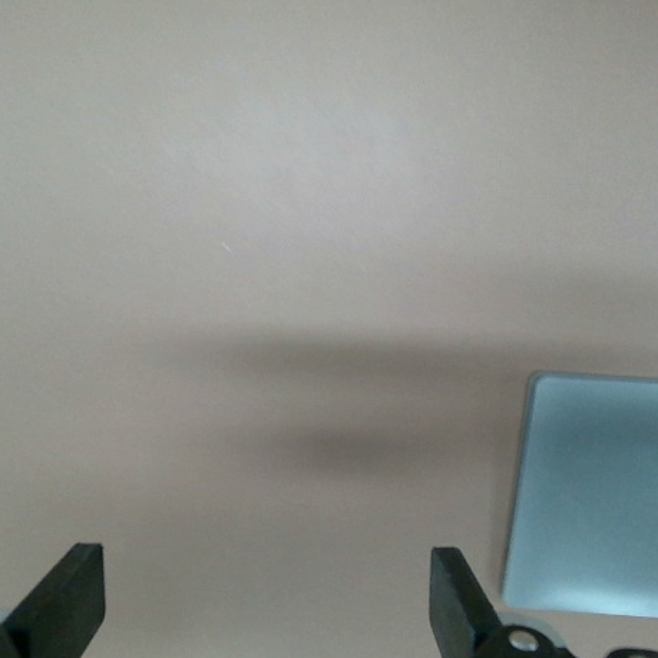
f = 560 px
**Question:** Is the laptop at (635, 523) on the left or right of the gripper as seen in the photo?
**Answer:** Right, judging by the image.

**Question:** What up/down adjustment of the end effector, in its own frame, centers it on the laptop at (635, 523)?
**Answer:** Go 11.1cm down.

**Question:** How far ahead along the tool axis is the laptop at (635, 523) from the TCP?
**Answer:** Roughly 28.7cm.

